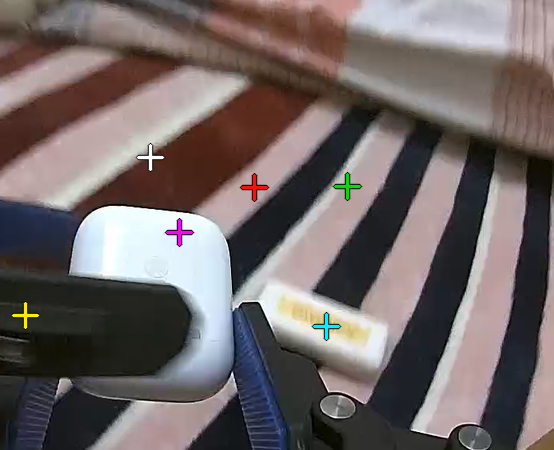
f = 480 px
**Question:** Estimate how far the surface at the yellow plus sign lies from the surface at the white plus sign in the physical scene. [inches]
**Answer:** About 13.3 inches

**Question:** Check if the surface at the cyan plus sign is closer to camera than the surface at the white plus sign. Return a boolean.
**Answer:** True

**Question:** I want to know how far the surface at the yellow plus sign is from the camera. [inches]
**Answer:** About 2.4 inches

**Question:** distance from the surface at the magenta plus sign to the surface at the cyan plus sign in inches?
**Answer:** About 6.9 inches

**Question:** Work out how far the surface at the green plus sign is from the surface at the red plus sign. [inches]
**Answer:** About 3.2 inches

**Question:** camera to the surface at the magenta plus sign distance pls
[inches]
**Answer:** About 4.7 inches

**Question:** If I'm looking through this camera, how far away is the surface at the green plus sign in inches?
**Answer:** About 15.8 inches

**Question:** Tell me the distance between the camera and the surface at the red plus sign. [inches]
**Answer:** About 14.9 inches

